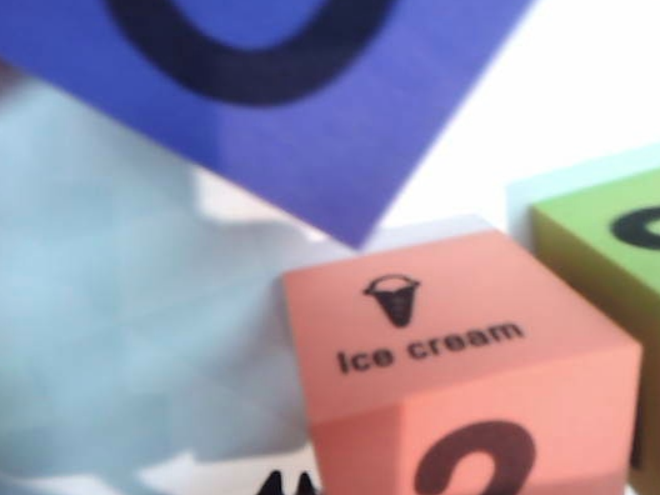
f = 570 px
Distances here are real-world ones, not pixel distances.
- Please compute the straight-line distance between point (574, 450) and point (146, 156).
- 0.092 metres
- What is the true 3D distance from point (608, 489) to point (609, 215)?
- 0.050 metres
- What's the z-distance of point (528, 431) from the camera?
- 0.085 metres
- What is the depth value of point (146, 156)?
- 0.112 metres
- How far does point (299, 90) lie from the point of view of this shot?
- 0.062 metres
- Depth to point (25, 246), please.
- 0.116 metres
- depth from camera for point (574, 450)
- 0.087 metres
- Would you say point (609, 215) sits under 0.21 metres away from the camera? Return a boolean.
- true
